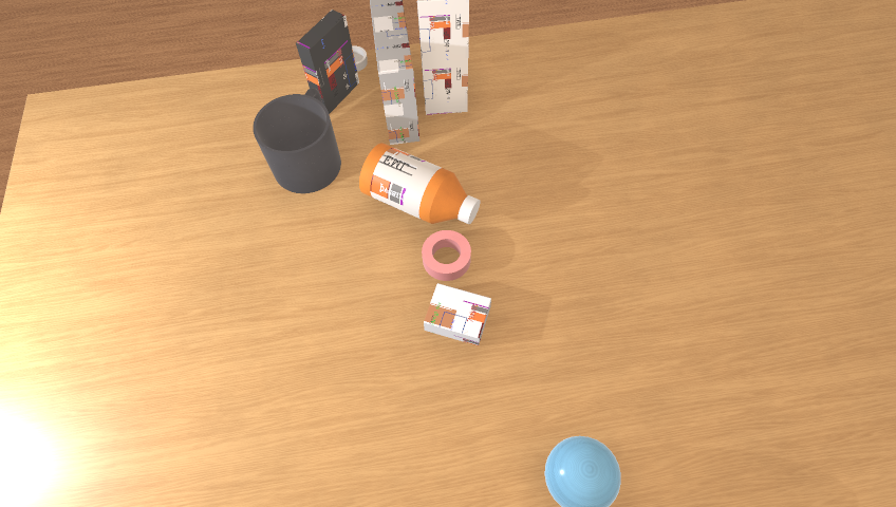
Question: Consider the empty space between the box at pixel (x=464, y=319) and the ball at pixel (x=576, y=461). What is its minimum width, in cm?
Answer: about 12.7 cm

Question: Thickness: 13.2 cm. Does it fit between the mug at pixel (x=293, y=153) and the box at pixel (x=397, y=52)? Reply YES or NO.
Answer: NO

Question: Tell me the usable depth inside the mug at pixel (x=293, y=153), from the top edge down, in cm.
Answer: about 7.3 cm

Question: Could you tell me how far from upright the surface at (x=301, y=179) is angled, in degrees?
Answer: about 1 degree

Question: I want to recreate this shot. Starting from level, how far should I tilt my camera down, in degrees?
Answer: about 62 degrees

